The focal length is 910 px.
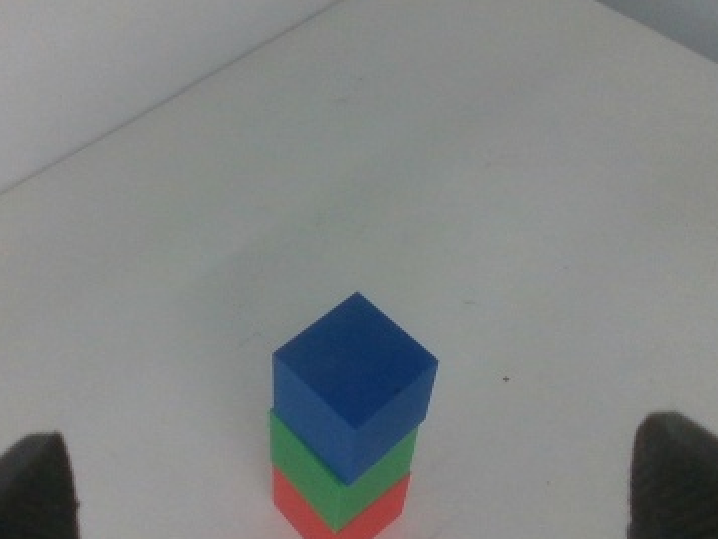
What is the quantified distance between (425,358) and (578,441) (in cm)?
19.9

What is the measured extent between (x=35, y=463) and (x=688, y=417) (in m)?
0.514

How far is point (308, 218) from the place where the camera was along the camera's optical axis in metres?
0.672

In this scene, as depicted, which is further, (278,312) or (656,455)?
(278,312)

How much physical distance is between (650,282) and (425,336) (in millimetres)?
160

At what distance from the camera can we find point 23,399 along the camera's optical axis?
56.1 centimetres

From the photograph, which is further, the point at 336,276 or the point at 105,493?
the point at 336,276

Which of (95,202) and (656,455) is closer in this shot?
(656,455)

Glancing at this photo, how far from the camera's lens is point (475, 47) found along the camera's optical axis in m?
0.813

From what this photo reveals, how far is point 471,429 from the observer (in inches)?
21.86

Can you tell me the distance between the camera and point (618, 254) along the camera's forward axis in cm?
64.8

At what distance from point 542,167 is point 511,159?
0.080 ft

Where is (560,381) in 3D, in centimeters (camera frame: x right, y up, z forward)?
(12.6, -7.0, 57.7)

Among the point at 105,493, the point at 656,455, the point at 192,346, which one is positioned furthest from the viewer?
the point at 192,346

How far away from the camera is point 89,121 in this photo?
66.9cm

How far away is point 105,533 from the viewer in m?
0.506

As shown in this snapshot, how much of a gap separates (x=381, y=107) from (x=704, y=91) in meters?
0.268

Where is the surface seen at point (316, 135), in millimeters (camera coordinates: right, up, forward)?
(-34, 107, 729)

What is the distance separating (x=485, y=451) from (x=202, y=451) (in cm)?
16.9

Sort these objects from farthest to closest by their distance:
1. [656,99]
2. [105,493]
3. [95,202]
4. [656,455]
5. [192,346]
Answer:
[656,99]
[95,202]
[192,346]
[105,493]
[656,455]

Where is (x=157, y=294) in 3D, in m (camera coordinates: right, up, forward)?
(-0.138, -0.017, 0.620)

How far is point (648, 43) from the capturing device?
814 millimetres

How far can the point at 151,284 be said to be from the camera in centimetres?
62.5
